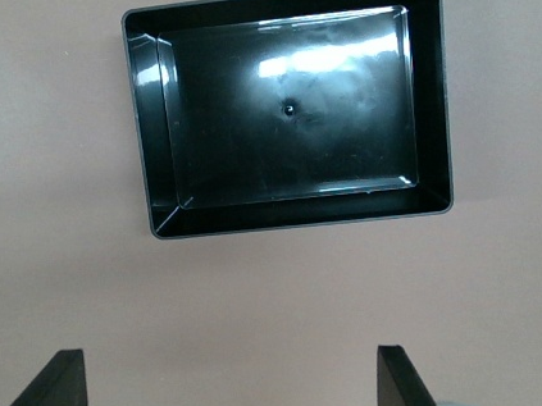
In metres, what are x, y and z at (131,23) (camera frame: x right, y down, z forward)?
(-0.149, -0.191, 0.515)

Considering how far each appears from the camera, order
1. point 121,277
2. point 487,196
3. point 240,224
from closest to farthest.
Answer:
1. point 240,224
2. point 487,196
3. point 121,277

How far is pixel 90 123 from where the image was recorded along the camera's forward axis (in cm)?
61.1

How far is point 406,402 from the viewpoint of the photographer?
0.392 ft

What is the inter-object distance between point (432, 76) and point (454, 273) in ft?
0.830

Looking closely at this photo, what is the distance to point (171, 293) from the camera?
0.652 meters

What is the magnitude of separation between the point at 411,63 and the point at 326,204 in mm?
195

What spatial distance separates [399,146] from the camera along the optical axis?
23.70 inches

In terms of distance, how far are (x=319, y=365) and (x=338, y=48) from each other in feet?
1.333

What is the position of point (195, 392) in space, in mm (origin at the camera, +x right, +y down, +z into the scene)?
(-102, 255, 679)

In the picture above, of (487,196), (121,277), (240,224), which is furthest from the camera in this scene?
(121,277)

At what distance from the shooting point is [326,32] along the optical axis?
577 millimetres

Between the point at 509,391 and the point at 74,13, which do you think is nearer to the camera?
the point at 74,13

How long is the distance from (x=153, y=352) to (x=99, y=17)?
436mm

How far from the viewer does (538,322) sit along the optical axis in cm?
63.9

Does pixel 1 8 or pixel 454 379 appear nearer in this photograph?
pixel 1 8

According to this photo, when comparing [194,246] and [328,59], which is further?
[194,246]

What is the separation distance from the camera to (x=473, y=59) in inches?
22.74

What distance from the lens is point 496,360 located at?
25.68 inches

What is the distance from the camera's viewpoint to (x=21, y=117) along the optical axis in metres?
0.612

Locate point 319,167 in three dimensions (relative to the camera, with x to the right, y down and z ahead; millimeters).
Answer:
(60, -45, 611)

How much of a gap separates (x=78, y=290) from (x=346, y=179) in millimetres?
377

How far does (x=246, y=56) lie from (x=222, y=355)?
0.387 meters
